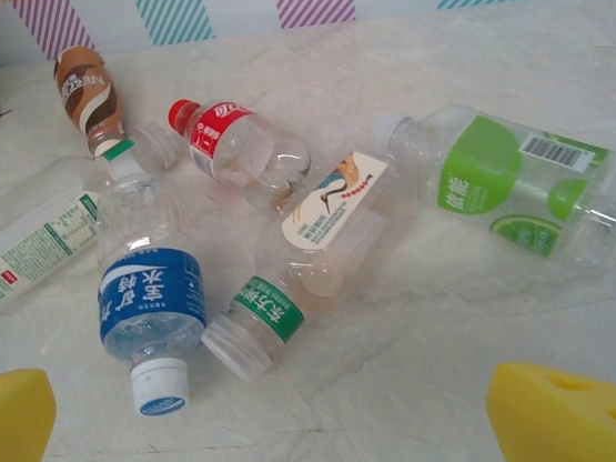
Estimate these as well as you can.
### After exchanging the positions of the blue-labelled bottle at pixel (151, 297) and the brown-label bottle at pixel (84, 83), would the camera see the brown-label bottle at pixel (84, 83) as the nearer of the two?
yes

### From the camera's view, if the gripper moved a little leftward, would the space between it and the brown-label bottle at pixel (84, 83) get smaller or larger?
smaller

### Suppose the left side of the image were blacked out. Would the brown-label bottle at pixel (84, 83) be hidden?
yes

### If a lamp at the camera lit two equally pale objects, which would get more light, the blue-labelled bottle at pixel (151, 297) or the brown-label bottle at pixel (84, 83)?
the blue-labelled bottle

